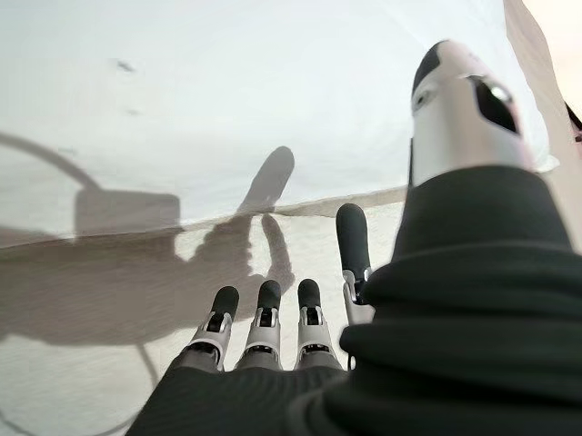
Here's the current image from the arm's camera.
Question: What's the depth to the spot at (x=35, y=69)?
(A) 2.5 inches
(B) 4.3 inches
Answer: B

Question: Would the spot at (x=25, y=105) be more than 6.4 inches from the camera in this shot?
(A) Yes
(B) No
Answer: B

Question: Find the distance between the spot at (x=172, y=108) and the camera.
(A) 7.6 inches
(B) 5.2 inches
Answer: B

Question: Now find how far the spot at (x=25, y=105) is from the spot at (x=172, y=108).
(A) 4.3 inches
(B) 2.1 inches
Answer: B

Question: depth from camera for the spot at (x=39, y=69)
(A) 8.5 inches
(B) 4.3 inches
Answer: B

Question: Find the distance between the spot at (x=144, y=119) and the spot at (x=35, y=69).
(A) 0.8 inches
(B) 1.1 inches
(C) 1.6 inches
Answer: C

Question: Tell me if the spot at (x=144, y=119) is nearer to the camera than 3 inches.
(A) No
(B) Yes
Answer: A

